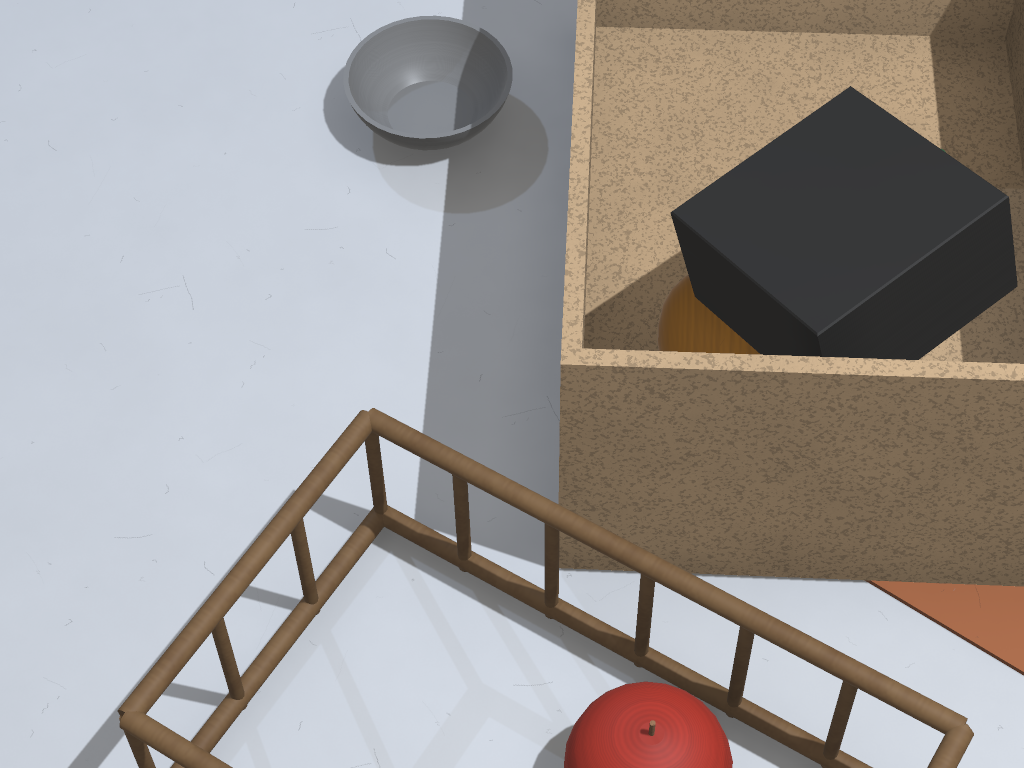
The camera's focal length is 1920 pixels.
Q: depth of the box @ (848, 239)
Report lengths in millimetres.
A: 859
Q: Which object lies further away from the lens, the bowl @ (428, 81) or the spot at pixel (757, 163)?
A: bowl @ (428, 81)
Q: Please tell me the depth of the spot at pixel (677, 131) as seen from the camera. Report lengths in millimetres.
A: 1103
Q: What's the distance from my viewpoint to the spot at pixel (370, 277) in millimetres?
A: 1051
